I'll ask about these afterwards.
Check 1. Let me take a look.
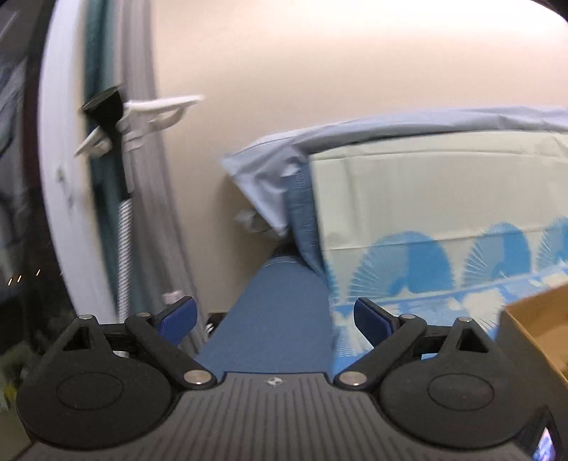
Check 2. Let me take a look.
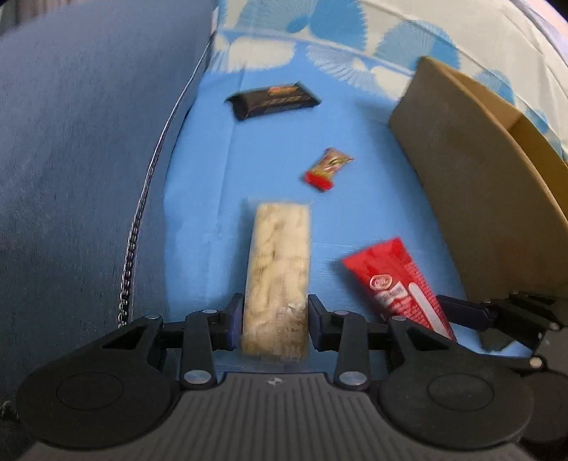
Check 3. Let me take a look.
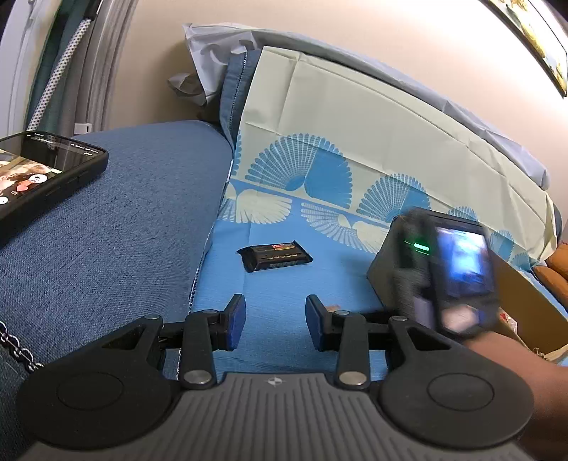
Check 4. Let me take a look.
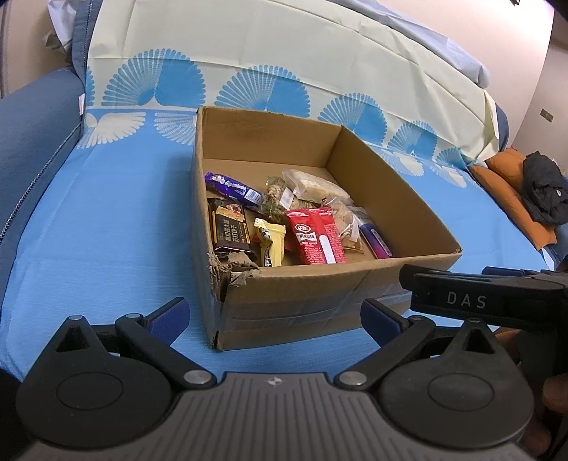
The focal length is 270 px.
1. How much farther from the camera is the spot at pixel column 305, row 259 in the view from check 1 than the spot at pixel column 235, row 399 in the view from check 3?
558 millimetres
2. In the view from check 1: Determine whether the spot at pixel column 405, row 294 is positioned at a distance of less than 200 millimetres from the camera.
no
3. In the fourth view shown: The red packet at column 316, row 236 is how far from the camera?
roughly 314 millimetres
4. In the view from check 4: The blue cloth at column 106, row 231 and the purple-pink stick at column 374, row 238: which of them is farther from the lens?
the purple-pink stick
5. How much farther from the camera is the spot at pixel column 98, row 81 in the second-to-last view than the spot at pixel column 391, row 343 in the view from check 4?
485 millimetres
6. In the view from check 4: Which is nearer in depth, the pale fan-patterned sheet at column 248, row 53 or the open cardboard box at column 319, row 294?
the open cardboard box
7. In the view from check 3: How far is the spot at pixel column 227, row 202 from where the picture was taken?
roughly 591 millimetres
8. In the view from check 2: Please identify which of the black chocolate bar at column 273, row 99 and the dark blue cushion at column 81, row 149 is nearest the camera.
the dark blue cushion
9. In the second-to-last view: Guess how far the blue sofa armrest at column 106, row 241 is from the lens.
roughly 104 millimetres
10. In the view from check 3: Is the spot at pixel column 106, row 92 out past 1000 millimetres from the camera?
no
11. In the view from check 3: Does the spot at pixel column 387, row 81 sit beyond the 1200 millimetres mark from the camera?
no
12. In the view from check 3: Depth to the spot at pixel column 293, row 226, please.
roughly 580 millimetres
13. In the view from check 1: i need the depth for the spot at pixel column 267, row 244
roughly 856 millimetres
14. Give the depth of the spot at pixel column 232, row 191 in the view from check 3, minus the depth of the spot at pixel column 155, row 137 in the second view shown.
434 millimetres
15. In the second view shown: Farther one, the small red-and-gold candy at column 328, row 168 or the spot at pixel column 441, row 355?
the small red-and-gold candy at column 328, row 168
